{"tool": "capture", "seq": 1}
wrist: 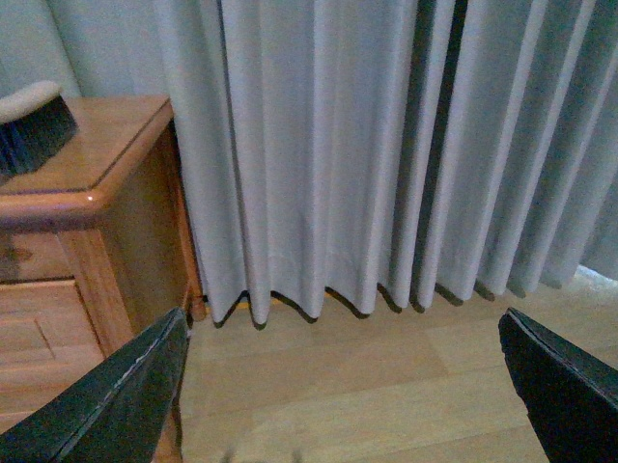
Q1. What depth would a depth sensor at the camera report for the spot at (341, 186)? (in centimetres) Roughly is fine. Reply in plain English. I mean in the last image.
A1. Measured from the camera, the spot at (341, 186) is 78 cm away.

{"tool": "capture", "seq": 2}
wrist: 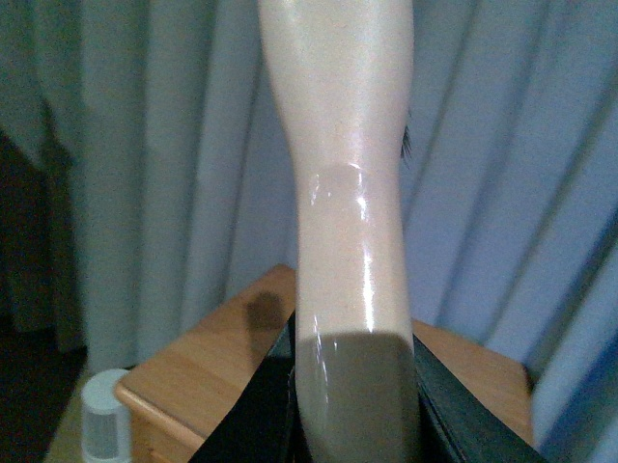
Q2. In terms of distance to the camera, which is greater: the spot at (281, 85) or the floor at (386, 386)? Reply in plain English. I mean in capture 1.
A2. Between the spot at (281, 85) and the floor at (386, 386), the greater distance from the camera belongs to the floor at (386, 386).

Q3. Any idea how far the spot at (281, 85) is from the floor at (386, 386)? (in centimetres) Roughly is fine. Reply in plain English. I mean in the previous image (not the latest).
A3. The segment joining the spot at (281, 85) and the floor at (386, 386) has a length of 62 cm.

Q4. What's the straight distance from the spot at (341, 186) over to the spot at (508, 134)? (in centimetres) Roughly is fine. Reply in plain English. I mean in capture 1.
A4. The spot at (341, 186) and the spot at (508, 134) sit about 32 cm from each other.

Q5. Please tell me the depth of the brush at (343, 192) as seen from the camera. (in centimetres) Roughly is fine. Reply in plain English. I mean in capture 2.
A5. The depth of the brush at (343, 192) is 8 cm.

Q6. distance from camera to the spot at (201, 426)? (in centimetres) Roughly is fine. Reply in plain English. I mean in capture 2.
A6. The spot at (201, 426) is at a depth of 46 cm.

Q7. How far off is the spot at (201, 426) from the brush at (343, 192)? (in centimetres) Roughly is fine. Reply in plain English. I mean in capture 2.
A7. The 3D distance between the brush at (343, 192) and the spot at (201, 426) comes to 47 cm.

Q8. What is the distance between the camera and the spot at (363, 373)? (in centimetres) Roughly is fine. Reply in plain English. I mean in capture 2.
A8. The spot at (363, 373) lies at roughly 7 cm from the camera.

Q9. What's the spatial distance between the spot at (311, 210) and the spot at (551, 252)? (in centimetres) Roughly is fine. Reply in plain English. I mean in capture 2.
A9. The Euclidean distance from the spot at (311, 210) to the spot at (551, 252) measures 59 cm.

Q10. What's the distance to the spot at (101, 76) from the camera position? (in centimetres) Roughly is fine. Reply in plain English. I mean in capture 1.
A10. The estimated depth of the spot at (101, 76) from the camera is 65 cm.

